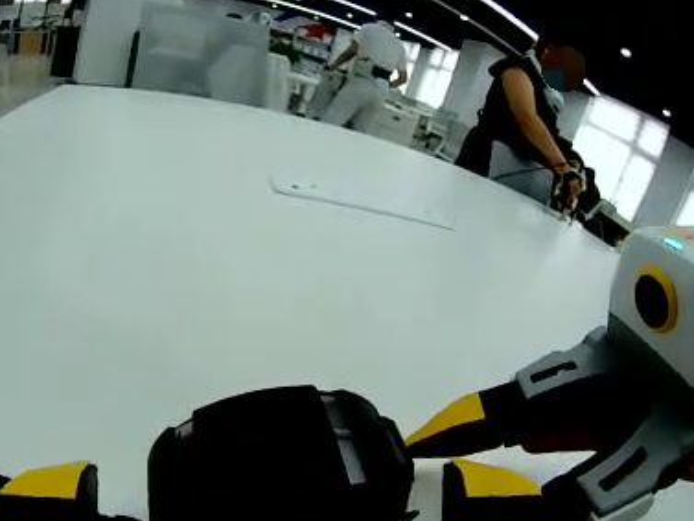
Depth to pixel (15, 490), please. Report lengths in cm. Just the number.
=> 6.0
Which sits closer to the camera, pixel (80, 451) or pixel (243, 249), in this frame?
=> pixel (80, 451)
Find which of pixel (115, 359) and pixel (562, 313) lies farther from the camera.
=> pixel (562, 313)
